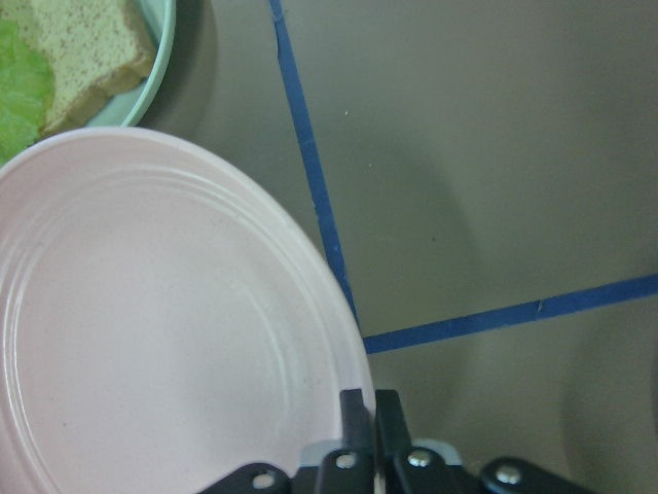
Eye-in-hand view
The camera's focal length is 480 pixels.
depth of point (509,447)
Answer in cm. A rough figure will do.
25
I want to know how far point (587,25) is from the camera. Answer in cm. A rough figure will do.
24
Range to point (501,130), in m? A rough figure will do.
0.25
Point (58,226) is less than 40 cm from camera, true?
yes
